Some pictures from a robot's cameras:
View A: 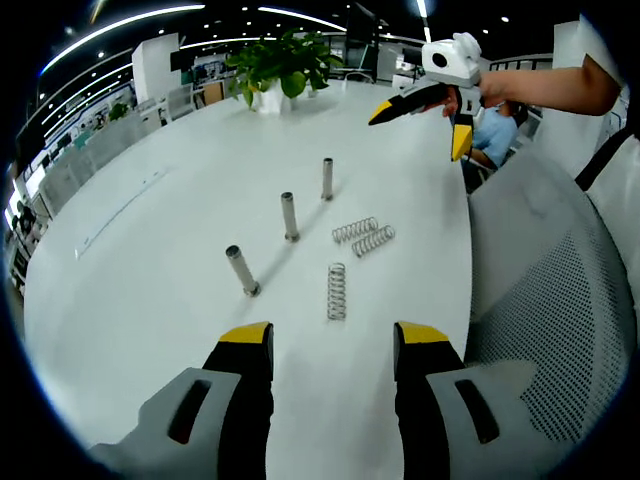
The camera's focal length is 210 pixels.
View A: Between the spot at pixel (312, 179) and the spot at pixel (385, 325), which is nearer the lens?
spot at pixel (385, 325)
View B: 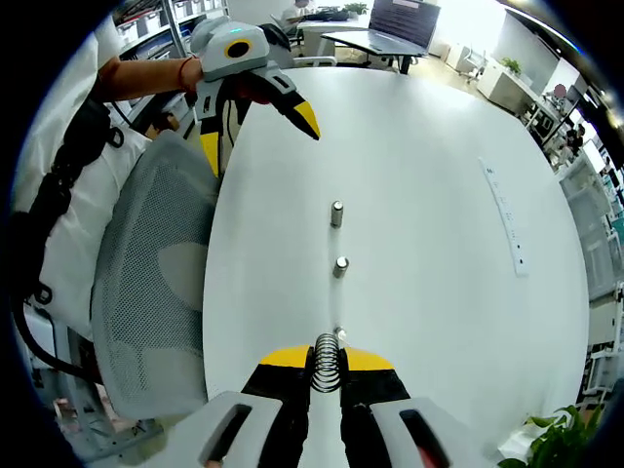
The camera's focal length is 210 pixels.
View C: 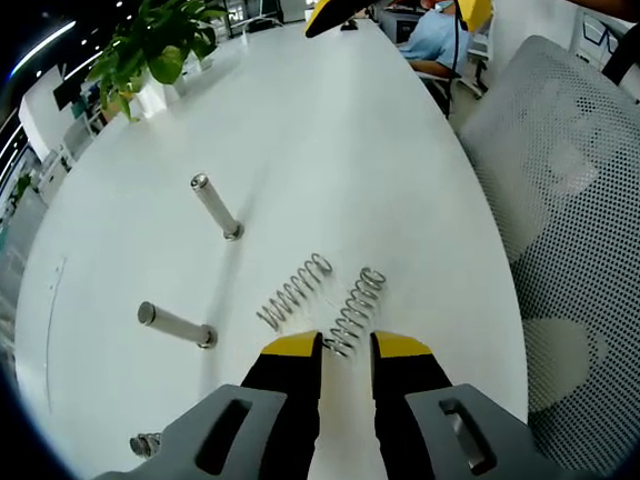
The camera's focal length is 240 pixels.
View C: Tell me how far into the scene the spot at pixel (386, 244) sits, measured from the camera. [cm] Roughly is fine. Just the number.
15
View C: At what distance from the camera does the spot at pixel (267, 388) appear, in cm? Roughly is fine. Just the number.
7
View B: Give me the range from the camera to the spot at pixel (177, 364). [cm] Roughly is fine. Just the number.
21
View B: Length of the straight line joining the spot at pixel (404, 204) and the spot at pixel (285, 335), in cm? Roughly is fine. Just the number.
28
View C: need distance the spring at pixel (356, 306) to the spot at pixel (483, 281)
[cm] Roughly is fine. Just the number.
9
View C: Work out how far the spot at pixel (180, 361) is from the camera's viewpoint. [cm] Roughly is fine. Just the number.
13
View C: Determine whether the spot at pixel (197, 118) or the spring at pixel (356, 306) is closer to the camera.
spring at pixel (356, 306)
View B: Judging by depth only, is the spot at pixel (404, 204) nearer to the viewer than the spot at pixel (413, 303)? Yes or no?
no
